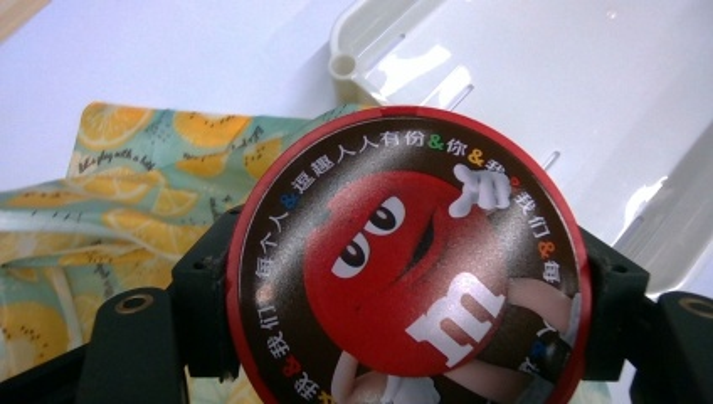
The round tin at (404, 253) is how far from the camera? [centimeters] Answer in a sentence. The camera is 6.9 cm from the round tin at (404, 253).
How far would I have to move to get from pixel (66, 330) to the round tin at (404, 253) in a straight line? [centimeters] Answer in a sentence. That's roughly 20.7 cm.
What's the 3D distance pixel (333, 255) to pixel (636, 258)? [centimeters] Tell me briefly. Straight line: 19.7 cm.
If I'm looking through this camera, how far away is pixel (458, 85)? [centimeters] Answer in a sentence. It's roughly 22.2 cm from the lens.
